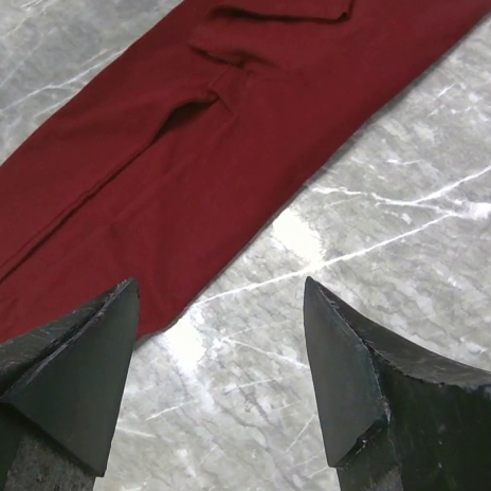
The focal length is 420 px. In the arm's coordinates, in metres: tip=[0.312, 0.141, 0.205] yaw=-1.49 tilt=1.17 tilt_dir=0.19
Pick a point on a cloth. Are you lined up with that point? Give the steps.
Cloth: at (163, 167)
Where the gripper would land if lowered straight down: (289, 327)
Error right in the picture ≈ -0.112 m
Error up in the picture ≈ 0.146 m
Picture right, in the arm's axes = (cos(yaw), sin(yaw)) = (cos(-1.49), sin(-1.49)) = (0.081, -0.997)
Picture up, in the arm's axes = (-sin(yaw), cos(yaw)) = (0.997, 0.081)
Move = error right × picture right + error up × picture up = -0.112 × (0.081, -0.997) + 0.146 × (0.997, 0.081) = (0.136, 0.123) m
Target = tip + move = (0.312, 0.141) + (0.136, 0.123) = (0.448, 0.264) m
Distance to move = √(0.136² + 0.123²) = 0.183 m
Lined up (within 0.02 m)? 0.183 ≥ 0.02, so no
